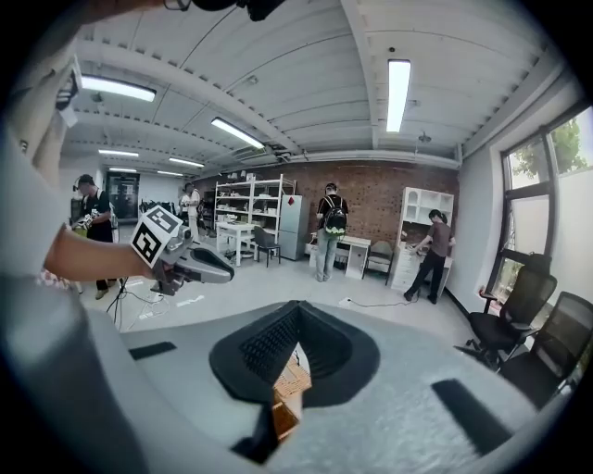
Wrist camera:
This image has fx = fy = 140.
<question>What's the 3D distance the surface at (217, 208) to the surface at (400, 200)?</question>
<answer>approximately 5.60 metres</answer>
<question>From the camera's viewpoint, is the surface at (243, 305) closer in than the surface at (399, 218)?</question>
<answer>yes</answer>
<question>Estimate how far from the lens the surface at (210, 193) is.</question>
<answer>approximately 5.22 metres</answer>
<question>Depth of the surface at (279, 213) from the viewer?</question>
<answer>approximately 3.44 metres</answer>
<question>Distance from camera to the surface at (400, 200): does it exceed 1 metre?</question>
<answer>yes</answer>
